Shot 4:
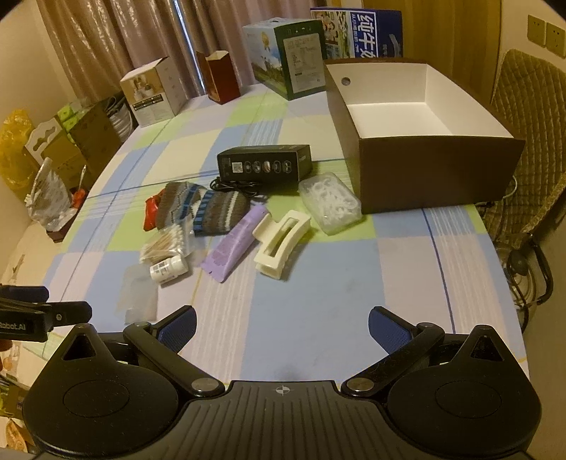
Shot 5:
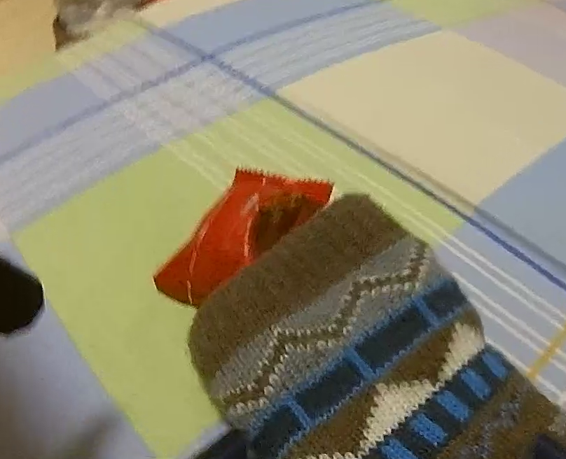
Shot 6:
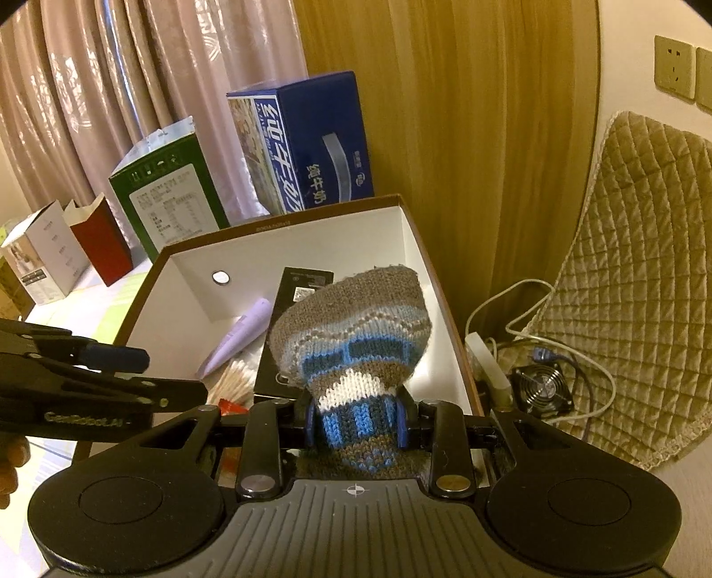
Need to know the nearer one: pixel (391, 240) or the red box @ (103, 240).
pixel (391, 240)
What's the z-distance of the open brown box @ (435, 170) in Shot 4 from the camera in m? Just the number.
0.273
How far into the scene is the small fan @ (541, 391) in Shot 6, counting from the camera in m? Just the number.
0.553
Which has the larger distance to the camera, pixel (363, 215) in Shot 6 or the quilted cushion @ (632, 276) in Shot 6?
quilted cushion @ (632, 276) in Shot 6
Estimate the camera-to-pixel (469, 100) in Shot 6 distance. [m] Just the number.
0.424
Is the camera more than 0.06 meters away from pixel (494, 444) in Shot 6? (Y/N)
Y
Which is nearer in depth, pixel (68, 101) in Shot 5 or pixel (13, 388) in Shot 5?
pixel (13, 388) in Shot 5
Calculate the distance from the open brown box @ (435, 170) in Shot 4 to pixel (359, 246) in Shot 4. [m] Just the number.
0.135
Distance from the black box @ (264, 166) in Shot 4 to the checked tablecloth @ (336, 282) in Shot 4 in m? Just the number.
0.193
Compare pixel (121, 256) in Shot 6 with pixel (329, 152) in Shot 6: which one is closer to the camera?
pixel (329, 152) in Shot 6
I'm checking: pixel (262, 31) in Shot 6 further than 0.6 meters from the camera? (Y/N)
Y
